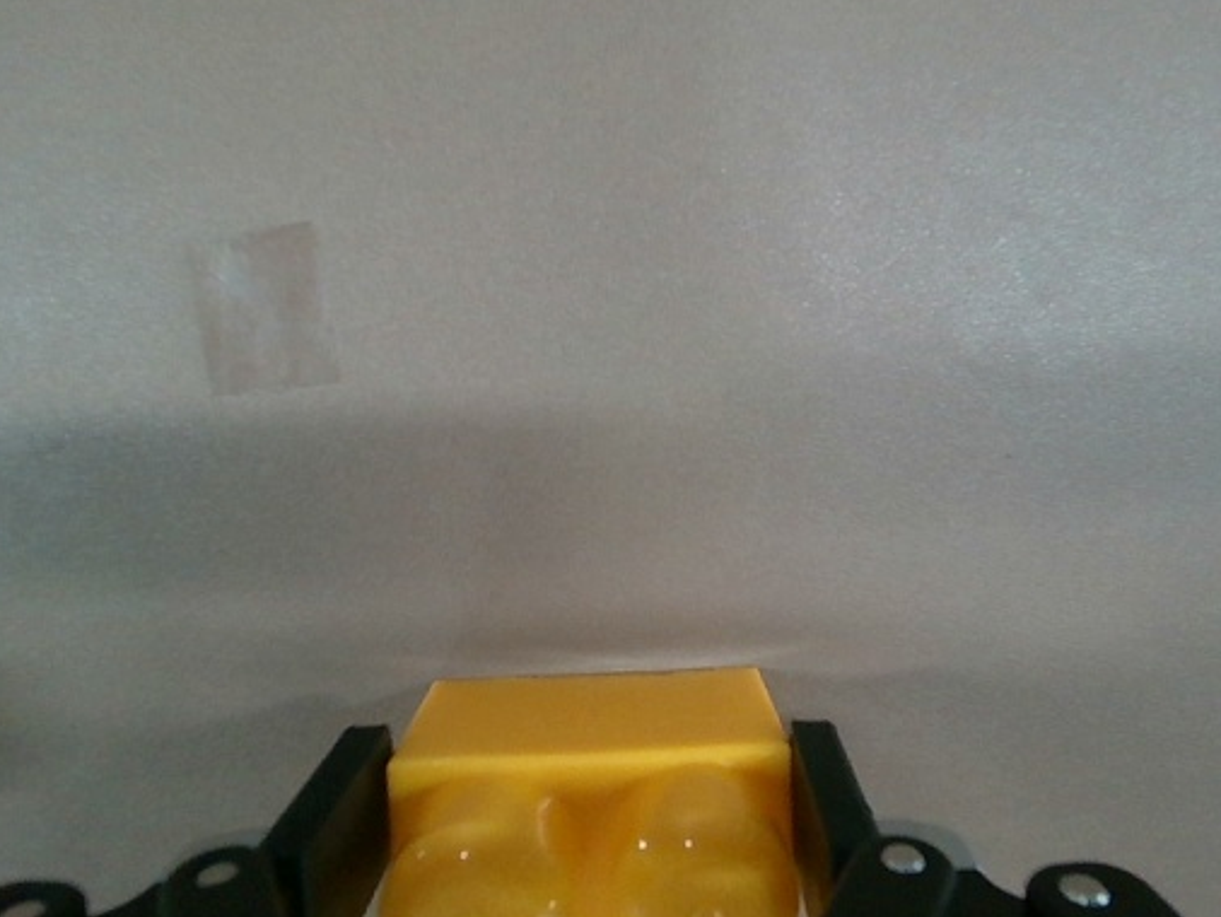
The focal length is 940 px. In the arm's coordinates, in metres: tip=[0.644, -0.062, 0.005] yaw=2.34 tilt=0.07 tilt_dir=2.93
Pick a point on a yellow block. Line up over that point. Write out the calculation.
Yellow block: at (589, 833)
Where the gripper would land: (593, 762)
Gap right in the picture ≈ -0.001 m
Gap up in the picture ≈ -0.001 m
Picture right, in the arm's axes = (cos(yaw), sin(yaw)) = (cos(2.34), sin(2.34)) = (-0.696, 0.718)
Picture up, in the arm's axes = (-sin(yaw), cos(yaw)) = (-0.718, -0.696)
Move = gap right · picture right + gap up · picture up = -0.001 · (-0.696, 0.718) + (-0.001) · (-0.718, -0.696) = (0.001, 0.000) m
Goal = tip + move = (0.644, -0.062) + (0.001, 0.000) = (0.645, -0.062) m
Length of the move = √(0.001² + 0.000²) = 0.001 m
Lined up before moving (within 0.02 m)? 0.001 < 0.02, so yes
